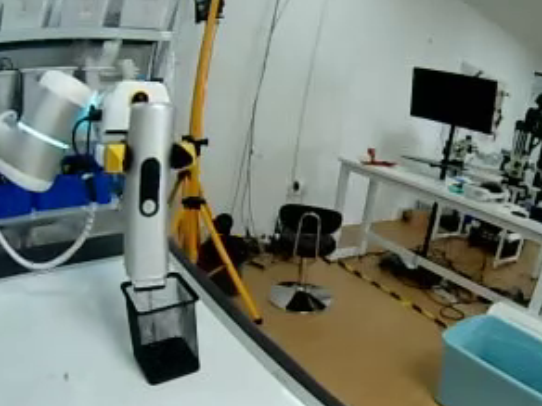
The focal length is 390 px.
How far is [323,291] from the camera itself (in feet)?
7.617

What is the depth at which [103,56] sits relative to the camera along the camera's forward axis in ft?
5.438

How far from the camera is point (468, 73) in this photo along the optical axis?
397.7cm

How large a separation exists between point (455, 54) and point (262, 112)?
243.4 cm

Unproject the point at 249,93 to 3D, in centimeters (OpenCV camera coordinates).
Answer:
(-18.7, -78.3, 277.3)

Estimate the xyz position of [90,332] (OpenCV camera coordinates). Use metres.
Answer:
(-0.270, 0.165, 0.497)

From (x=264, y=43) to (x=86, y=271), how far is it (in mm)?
2412

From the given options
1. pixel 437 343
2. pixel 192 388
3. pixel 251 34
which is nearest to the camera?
pixel 192 388

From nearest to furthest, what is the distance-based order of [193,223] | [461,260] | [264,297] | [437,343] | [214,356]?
[214,356] < [437,343] < [193,223] < [264,297] < [461,260]

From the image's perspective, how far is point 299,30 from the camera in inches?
110.86

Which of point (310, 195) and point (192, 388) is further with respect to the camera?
point (310, 195)

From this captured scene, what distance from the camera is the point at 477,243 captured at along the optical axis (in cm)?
352.9

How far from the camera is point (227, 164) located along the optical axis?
2828mm

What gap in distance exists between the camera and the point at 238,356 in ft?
1.553

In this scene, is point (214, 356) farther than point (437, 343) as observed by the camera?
No

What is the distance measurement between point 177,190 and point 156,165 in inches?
80.99

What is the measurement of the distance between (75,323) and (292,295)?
1.804 m

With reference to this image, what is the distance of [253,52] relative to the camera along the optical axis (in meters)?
2.690

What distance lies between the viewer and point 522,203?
2.015m

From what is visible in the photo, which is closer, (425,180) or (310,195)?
(425,180)

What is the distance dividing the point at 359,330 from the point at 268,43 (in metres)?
2.069

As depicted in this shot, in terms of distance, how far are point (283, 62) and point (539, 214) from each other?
81.73 inches

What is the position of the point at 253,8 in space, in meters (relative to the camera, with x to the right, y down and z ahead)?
(-0.220, -1.385, 2.586)
